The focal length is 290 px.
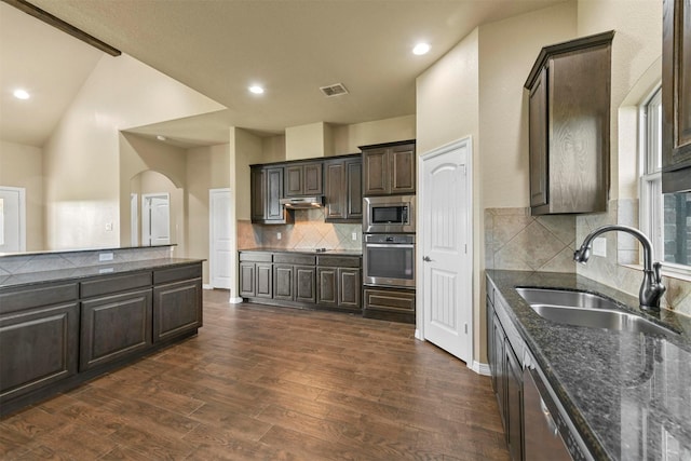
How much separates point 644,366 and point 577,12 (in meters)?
2.78

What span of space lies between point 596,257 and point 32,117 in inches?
344

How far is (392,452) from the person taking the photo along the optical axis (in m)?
1.66

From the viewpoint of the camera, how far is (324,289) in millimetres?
4477

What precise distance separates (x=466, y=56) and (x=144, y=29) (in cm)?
287

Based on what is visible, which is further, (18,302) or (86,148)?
(86,148)

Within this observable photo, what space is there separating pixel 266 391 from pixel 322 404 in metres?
0.49

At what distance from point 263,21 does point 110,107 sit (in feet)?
14.6

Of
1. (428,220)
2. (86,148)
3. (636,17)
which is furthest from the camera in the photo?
(86,148)

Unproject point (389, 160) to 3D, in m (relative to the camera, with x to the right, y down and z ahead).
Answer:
(0.60, -0.96, 4.03)

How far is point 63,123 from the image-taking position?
5828mm

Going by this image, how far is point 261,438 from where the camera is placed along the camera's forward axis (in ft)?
5.84

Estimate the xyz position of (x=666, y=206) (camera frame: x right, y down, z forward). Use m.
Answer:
(1.75, -0.13, 1.61)

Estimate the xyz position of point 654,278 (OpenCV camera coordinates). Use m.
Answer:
(1.42, 0.22, 1.36)

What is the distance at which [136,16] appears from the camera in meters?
2.42

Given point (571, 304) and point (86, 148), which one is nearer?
point (571, 304)

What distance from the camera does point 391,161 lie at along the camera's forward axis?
4012 millimetres

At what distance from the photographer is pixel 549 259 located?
7.97 ft

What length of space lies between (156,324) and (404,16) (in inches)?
144

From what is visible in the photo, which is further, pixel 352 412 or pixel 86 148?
pixel 86 148

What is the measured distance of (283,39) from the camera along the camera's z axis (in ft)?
8.94

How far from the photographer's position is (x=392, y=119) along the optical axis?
473 centimetres

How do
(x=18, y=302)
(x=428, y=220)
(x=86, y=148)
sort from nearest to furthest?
1. (x=18, y=302)
2. (x=428, y=220)
3. (x=86, y=148)
